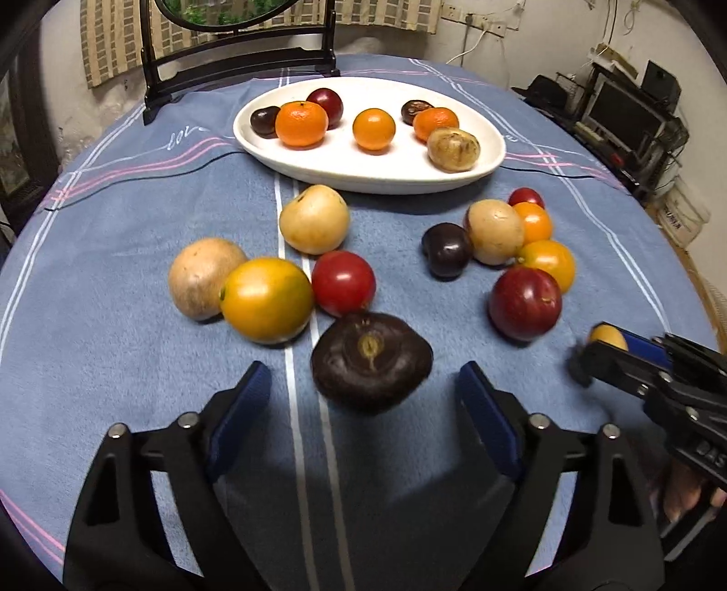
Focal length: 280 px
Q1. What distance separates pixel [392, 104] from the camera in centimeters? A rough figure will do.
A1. Close to 29 centimeters.

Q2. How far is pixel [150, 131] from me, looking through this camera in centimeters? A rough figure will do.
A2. Its depth is about 27 centimeters.

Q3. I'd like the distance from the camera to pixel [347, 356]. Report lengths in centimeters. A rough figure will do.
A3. Around 10 centimeters.

